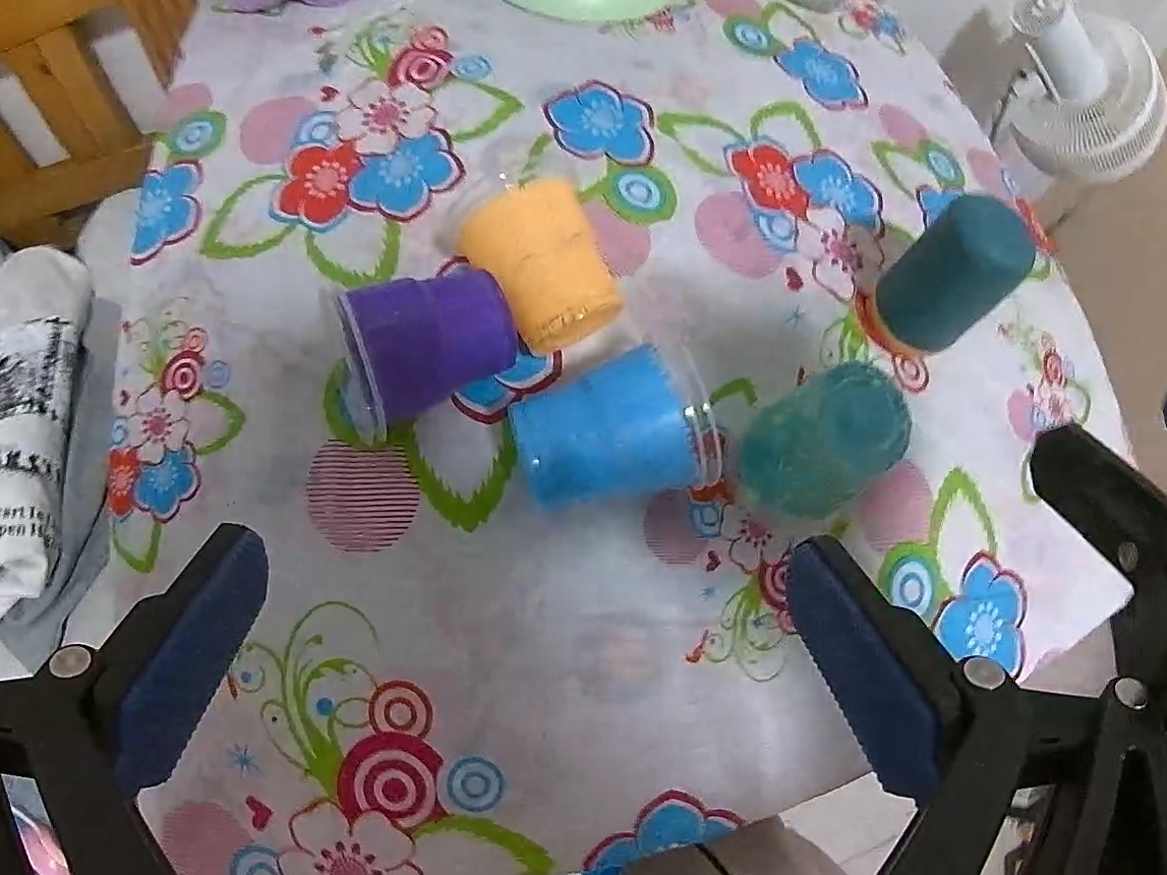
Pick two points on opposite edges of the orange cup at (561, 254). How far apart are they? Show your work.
Physical size ≈ 5.5 cm
Opposite edges: (500, 288), (598, 235)
Apparent size = sqrt((598 - 500)^2 + (288 - 235)^2) = 111 px
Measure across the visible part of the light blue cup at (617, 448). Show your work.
Physical size ≈ 5.6 cm
Opposite edges: (601, 365), (627, 494)
Apparent size = sqrt((627 - 601)^2 + (494 - 365)^2) = 132 px
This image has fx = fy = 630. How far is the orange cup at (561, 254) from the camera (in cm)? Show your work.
Distance = focal length * physical size / apparent size = 630 * 5.5 / 111 = 31.2 cm
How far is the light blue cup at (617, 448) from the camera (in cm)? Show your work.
Distance = focal length * physical size / apparent size = 630 * 5.6 / 132 = 26.7 cm
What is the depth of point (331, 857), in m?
0.214
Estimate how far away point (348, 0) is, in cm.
45.9
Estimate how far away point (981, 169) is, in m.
0.424
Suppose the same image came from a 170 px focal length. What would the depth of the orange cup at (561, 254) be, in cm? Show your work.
Distance = focal length * physical size / apparent size = 170 * 5.5 / 111 = 8.4 cm
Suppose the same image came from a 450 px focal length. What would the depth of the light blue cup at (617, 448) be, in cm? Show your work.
Distance = focal length * physical size / apparent size = 450 * 5.6 / 132 = 19.1 cm
